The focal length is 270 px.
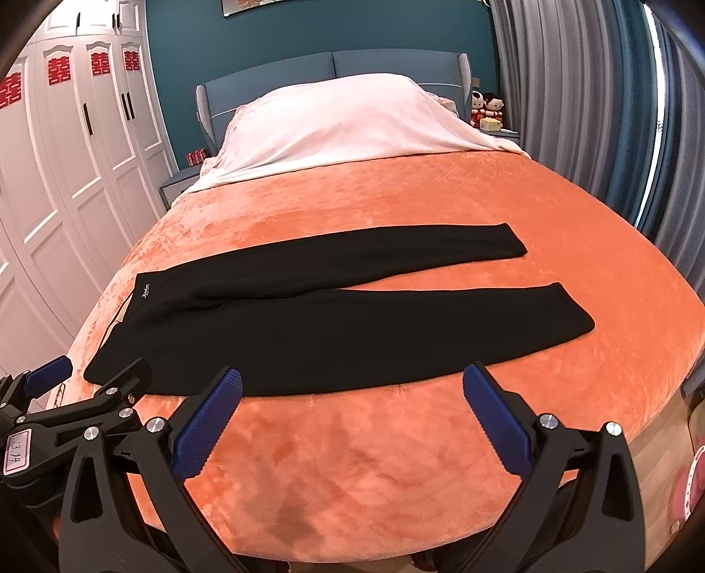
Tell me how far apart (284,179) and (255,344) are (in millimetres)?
788

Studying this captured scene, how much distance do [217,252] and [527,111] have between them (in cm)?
206.7

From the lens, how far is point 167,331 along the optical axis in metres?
0.403

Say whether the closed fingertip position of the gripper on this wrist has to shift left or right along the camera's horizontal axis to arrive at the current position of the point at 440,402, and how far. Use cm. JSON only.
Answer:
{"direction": "right", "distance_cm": 10.3}

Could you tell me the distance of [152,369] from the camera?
0.341 meters

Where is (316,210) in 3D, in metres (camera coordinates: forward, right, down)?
(0.702, -0.093, -0.203)

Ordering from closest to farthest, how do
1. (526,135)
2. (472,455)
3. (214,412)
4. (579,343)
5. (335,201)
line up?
1. (214,412)
2. (472,455)
3. (579,343)
4. (335,201)
5. (526,135)

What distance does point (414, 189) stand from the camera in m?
0.747

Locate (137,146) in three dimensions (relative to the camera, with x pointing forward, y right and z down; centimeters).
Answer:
(123.3, -146.5, -96.3)

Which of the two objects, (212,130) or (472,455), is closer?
(472,455)

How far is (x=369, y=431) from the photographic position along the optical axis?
268mm

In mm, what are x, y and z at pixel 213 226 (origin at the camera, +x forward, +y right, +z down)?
(736, -417, -183)

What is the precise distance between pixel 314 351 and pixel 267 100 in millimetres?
1371

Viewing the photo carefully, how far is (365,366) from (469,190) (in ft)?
2.116

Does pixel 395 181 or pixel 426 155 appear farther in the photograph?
pixel 426 155

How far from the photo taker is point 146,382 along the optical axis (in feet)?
0.381

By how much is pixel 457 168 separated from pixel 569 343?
2.597 feet

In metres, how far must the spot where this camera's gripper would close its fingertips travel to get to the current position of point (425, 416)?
0.198

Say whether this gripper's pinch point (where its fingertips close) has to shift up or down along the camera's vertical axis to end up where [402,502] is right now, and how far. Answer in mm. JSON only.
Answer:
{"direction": "down", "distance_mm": 176}

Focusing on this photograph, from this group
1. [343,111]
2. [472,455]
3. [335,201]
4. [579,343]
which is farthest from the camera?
[343,111]

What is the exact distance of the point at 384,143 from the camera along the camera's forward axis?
100.8 centimetres

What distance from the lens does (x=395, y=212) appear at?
645 millimetres

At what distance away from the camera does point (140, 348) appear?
1.226ft

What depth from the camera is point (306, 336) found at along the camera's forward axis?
0.375 m

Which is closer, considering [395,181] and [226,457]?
[226,457]

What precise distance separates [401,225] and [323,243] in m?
0.181

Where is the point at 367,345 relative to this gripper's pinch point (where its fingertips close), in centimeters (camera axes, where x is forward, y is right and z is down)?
(22.4, 2.1, 4.1)
